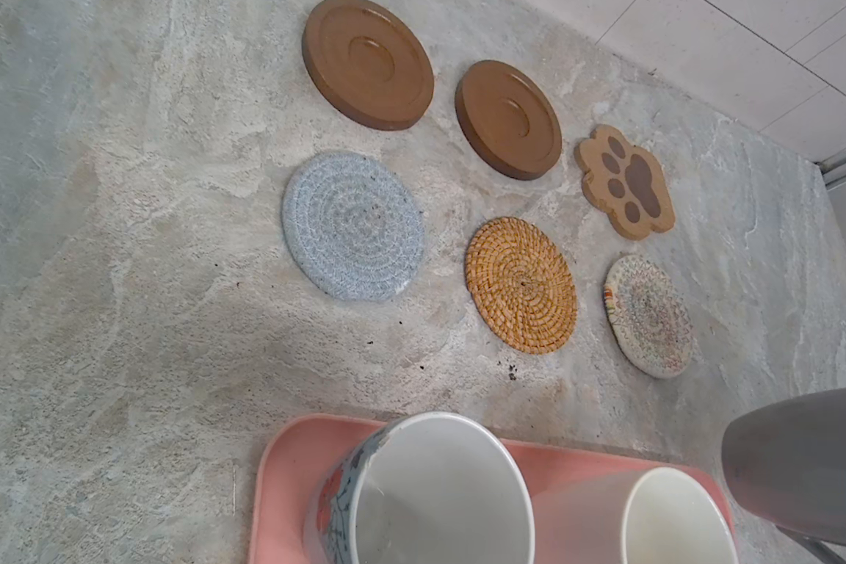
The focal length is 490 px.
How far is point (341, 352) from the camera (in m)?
0.314
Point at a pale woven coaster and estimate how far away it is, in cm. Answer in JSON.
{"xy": [514, 266], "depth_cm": 39.4}
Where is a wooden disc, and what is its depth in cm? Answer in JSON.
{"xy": [367, 62], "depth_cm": 39.1}
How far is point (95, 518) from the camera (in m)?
0.234
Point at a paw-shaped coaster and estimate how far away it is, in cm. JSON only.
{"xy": [626, 190], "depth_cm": 48.8}
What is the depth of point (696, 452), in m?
0.426
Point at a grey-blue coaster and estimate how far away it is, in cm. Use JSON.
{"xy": [352, 223], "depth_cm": 33.9}
